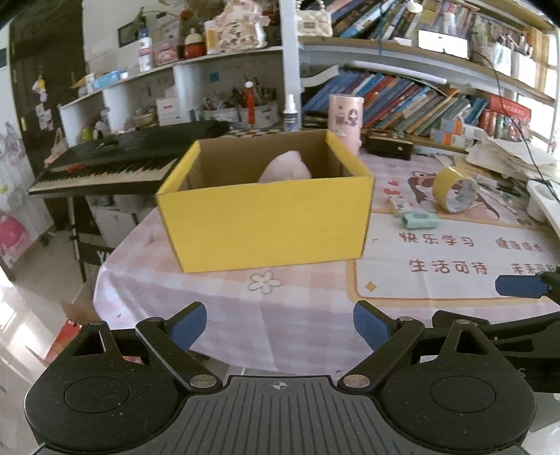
- Identify whichever of the yellow cardboard box at (266,221) and the pink plush toy at (285,170) lies farther from the camera. Answer in a sentence.
- It's the pink plush toy.
- Between the keyboard at (116,165) and the pink plush toy at (285,170), what's the distance (cm)? Tell me briefly.
- Somewhere around 65.0 centimeters.
- Find the depth of the keyboard at (116,165). Measure in cm. Tell me briefly.
- Around 69.6 centimeters.
- I'd like the distance from the camera to the mint green eraser at (419,219). Measure in cm. Answer in a sentence.
- I'd estimate 37.1 centimeters.
- So how far is the surface at (302,108) from the yellow cardboard box at (266,221) (cm)? Answer in a sentence.
- My estimate is 62.9 centimeters.
- What's the distance to the surface at (364,274) from the camera position (cm)? Tell me briefly.
- 31.2 centimeters, roughly.
- If you measured straight from the surface at (389,97) to the mint green eraser at (419,219) with a ruler, what would you get (cm)? Tell me briefly.
- Roughly 52.4 centimeters in a straight line.
